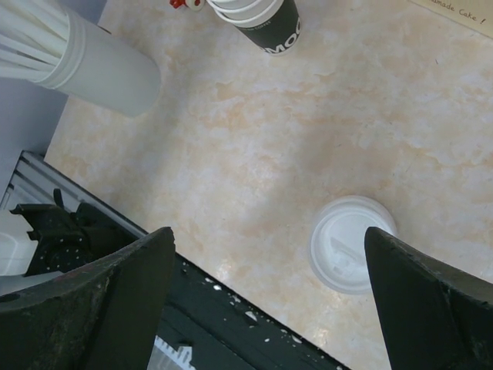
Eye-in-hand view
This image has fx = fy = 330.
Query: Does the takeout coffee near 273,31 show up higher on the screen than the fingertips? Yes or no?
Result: Yes
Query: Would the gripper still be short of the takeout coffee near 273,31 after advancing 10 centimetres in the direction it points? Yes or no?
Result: Yes
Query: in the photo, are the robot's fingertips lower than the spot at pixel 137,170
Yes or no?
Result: Yes
